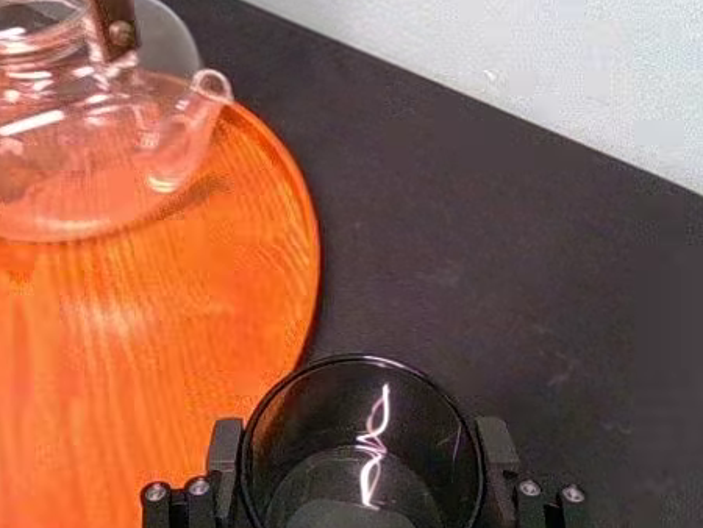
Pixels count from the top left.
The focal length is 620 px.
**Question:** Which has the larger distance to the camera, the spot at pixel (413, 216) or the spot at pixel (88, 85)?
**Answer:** spot at pixel (413, 216)

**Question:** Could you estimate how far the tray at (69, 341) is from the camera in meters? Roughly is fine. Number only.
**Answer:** 0.26

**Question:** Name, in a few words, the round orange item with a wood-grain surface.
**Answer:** A round wooden tray

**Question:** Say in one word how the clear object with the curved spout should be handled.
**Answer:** Gently

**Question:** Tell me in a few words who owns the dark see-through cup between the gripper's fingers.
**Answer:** Can't tell from the photo

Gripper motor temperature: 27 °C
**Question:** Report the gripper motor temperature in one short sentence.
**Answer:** The gripper motor temperature is 27 °C.

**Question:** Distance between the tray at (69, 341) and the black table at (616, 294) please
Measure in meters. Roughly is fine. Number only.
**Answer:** 0.24

